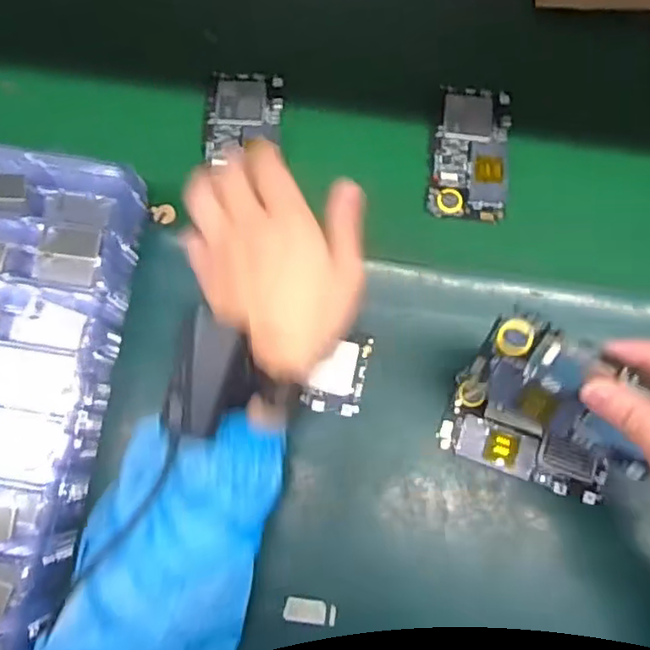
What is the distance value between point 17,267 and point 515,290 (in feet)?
1.246

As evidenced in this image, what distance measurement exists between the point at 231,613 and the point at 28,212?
1.047 feet

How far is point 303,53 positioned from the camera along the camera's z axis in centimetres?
61.1

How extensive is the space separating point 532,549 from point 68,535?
333 millimetres

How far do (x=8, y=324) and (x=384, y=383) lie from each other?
0.281 meters

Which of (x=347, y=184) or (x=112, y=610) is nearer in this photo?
(x=112, y=610)

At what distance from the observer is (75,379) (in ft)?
1.465

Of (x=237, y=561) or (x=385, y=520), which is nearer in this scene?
(x=237, y=561)

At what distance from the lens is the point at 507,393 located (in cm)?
39.9

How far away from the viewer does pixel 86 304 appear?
46.0 cm

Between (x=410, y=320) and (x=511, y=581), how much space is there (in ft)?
0.672

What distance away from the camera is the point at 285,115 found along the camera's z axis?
553mm

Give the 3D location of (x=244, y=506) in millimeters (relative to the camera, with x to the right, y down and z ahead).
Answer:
(-46, 104, 360)

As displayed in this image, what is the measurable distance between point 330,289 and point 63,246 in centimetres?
22.2

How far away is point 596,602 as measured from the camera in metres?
0.459

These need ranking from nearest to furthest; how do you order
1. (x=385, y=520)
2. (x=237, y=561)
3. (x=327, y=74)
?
(x=237, y=561) → (x=385, y=520) → (x=327, y=74)

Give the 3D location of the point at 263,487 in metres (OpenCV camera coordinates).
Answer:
(-0.036, 0.096, 0.373)

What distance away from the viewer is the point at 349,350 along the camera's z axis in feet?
1.595

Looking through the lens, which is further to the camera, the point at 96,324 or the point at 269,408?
the point at 96,324

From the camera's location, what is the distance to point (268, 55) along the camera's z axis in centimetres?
60.0

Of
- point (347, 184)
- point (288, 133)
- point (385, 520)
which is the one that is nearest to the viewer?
point (347, 184)

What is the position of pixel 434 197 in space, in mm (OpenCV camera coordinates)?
(92, -107, 528)

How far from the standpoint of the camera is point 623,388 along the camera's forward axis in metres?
0.356
